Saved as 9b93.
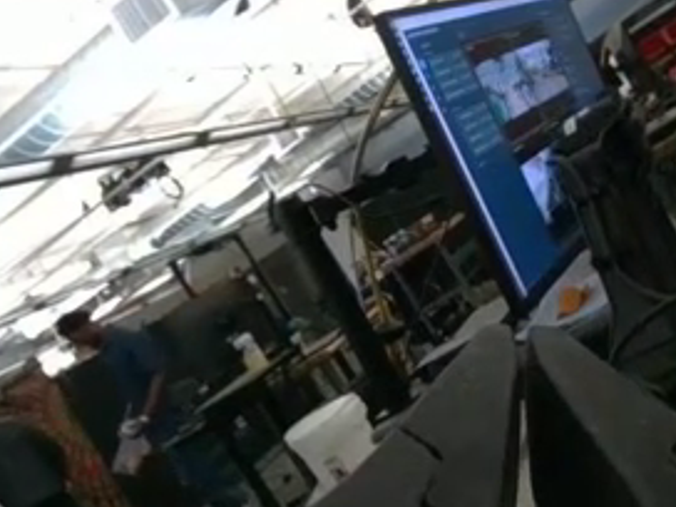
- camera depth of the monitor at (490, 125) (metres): 1.11
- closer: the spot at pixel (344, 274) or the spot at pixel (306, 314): spot at pixel (344, 274)
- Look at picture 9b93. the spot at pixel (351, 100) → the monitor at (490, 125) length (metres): 4.44
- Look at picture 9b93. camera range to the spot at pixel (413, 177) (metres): 1.41
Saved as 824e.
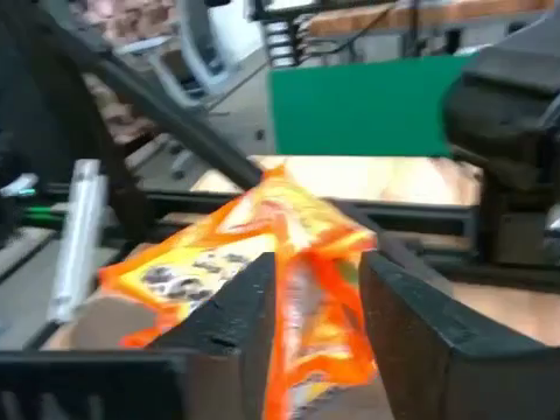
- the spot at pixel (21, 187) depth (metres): 0.52
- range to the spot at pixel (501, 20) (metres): 1.03
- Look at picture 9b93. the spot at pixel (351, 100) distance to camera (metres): 5.46
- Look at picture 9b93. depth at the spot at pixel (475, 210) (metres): 1.01
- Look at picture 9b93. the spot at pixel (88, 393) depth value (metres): 4.96
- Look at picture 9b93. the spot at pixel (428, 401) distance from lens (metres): 0.08
